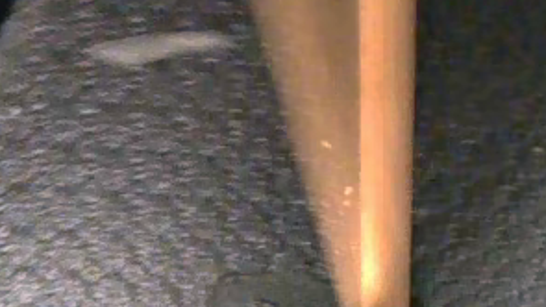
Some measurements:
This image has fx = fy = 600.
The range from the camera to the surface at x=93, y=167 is 0.092 m.
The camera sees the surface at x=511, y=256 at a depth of 0.086 m.
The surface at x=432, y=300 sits 0.090 m from the camera.
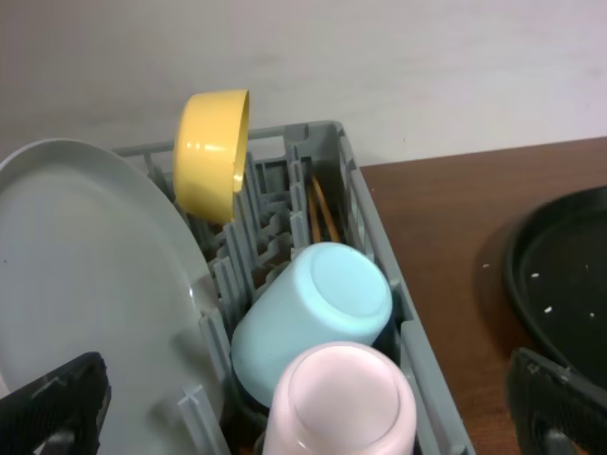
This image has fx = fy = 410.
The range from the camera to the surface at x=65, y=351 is 0.191 m.
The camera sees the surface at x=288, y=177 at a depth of 0.521 m.
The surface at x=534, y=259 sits 0.372 m from the camera.
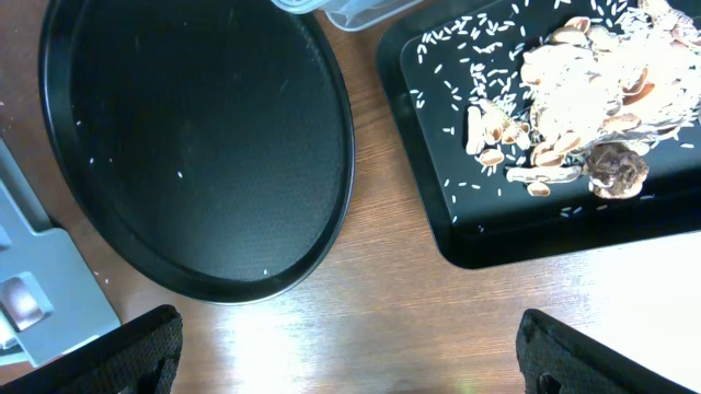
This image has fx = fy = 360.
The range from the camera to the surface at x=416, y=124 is 0.284 m.
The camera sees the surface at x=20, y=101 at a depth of 0.431 m.
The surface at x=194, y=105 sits 0.347 m from the camera.
